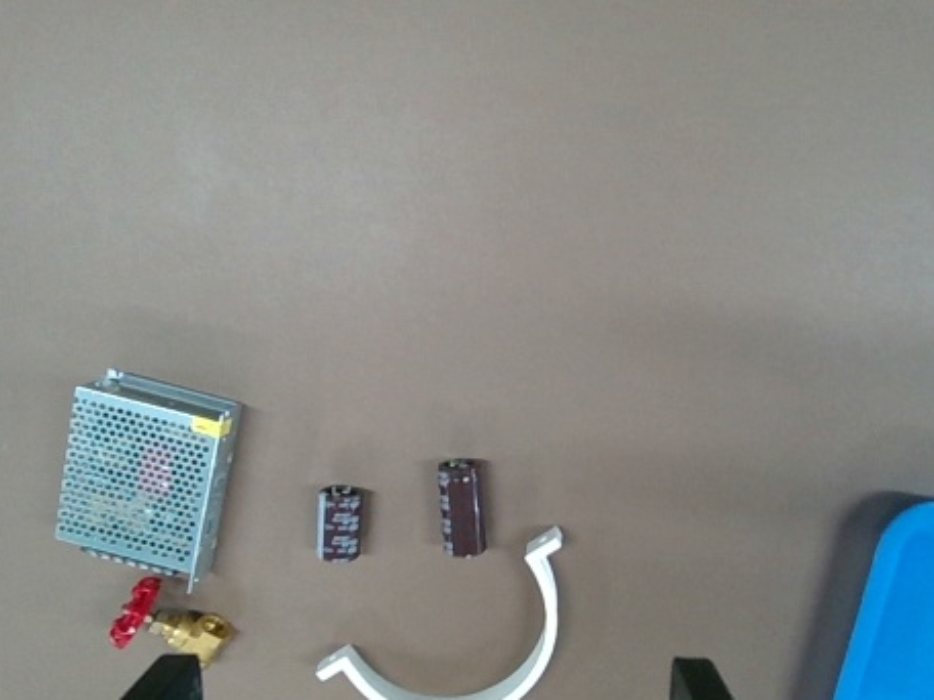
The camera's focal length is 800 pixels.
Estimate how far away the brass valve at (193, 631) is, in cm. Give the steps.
Physical size: about 5.4 cm
Opposite edges: (158, 611), (222, 647)
Size in the image = sqrt((222 - 158)^2 + (647 - 611)^2) = 73 px
Distance = focal length * physical size / size in the image = 800 * 5.4 / 73 = 59.2 cm
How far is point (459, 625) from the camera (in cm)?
57.1
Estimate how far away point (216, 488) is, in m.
0.538
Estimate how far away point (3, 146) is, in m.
0.528
